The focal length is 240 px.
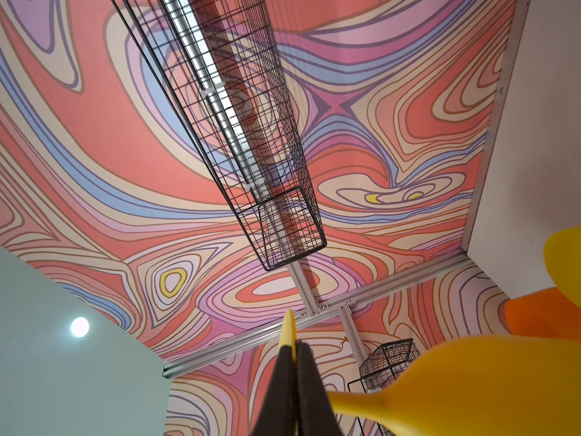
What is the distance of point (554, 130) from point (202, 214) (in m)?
0.602

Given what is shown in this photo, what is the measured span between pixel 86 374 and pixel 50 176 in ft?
1.329

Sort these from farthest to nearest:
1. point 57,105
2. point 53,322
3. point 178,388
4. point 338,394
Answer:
point 178,388 > point 53,322 > point 57,105 > point 338,394

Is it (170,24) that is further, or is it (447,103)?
(447,103)

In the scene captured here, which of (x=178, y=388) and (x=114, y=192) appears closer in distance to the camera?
(x=114, y=192)

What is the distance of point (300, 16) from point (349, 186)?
29.4 centimetres

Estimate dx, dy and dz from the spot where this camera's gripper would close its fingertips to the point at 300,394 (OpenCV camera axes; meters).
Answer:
(0.004, -0.005, -0.027)

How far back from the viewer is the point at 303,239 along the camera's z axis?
590 millimetres

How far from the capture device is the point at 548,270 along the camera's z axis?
0.258 metres

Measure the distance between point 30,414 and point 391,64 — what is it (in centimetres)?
82.4

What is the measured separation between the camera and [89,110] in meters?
0.358

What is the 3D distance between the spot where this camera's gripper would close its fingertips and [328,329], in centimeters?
67.6

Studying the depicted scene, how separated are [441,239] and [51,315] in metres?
0.939

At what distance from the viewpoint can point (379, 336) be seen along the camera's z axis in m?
0.660

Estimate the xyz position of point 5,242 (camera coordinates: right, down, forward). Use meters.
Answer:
(-0.534, 0.042, 0.456)

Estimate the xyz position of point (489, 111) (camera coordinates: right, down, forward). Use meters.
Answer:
(0.385, -0.192, 0.471)

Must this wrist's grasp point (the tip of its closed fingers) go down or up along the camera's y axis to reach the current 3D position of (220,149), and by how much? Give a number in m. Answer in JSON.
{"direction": "up", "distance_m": 0.163}

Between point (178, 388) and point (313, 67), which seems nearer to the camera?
point (313, 67)

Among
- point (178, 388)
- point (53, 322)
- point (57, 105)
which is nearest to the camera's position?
point (57, 105)

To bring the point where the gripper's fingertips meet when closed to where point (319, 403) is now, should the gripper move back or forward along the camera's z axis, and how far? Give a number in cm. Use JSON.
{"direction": "back", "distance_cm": 3.0}

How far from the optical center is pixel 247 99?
38.8 cm

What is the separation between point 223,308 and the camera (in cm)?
67.7

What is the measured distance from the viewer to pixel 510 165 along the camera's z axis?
0.453 m

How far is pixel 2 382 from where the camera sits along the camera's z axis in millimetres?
401

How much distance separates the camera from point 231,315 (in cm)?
70.2

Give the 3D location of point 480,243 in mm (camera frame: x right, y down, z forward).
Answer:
(473, 59, 605)

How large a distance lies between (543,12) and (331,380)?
2.453ft
